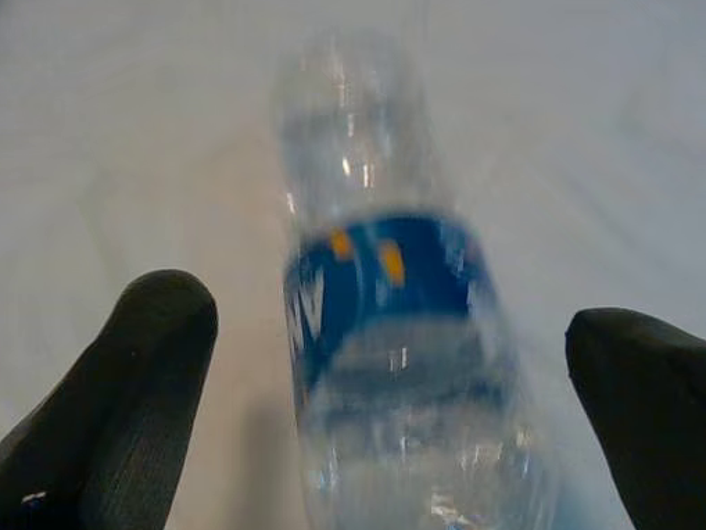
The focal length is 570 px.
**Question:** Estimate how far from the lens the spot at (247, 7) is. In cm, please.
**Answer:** About 30.1 cm

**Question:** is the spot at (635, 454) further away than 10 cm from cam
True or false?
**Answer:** False

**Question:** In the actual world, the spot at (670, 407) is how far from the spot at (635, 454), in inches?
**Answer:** About 0.5 in

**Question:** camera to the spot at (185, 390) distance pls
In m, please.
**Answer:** About 0.084 m

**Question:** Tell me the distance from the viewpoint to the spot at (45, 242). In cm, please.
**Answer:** About 23.1 cm

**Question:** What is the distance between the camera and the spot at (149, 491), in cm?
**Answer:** About 7.1 cm

